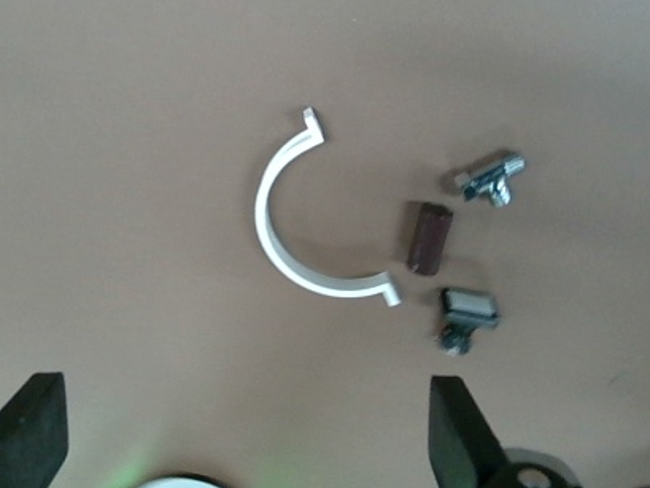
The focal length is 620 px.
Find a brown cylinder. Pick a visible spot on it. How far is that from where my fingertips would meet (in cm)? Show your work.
Where the fingertips would meet: at (247, 409), depth ≈ 16.4 cm
Brown cylinder: at (434, 216), depth ≈ 53.8 cm
Forward = object depth − fingertip depth = 53.8 − 16.4 = 37.4 cm
Right of the fingertips ≈ 14.0 cm
Down from the fingertips ≈ -2.7 cm
Distance = √(forward² + right² + down²) = √(37.4² + 14.0² + (-2.7)²) = 40.0 cm
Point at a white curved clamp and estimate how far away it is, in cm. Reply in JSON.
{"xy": [325, 285], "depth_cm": 57.5}
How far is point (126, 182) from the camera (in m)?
0.573
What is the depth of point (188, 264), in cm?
59.8
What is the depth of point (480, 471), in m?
0.115
